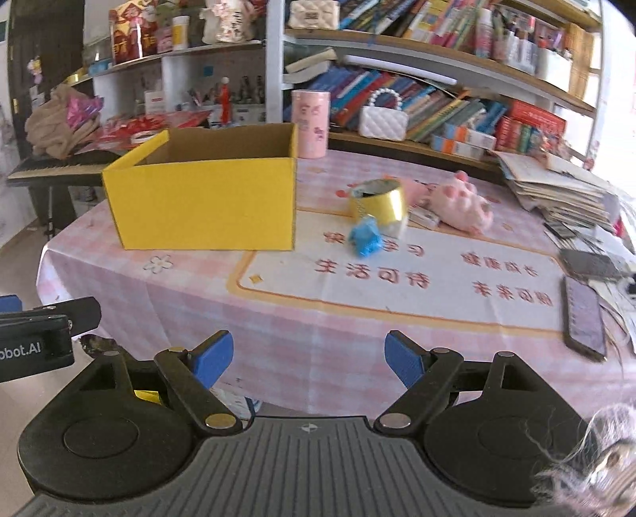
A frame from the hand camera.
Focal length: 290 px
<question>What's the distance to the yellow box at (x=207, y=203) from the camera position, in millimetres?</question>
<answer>Looks like 325 millimetres.</answer>
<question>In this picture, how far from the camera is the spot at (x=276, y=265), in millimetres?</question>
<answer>The camera is 347 millimetres from the spot at (x=276, y=265).</answer>
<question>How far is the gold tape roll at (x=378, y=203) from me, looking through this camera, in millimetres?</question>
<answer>Depth: 381 millimetres.</answer>
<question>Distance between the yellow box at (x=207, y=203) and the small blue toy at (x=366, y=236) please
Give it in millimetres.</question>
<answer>Best guess: 196 millimetres.</answer>
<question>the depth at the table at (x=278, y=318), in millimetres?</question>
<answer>Depth: 286 millimetres.</answer>
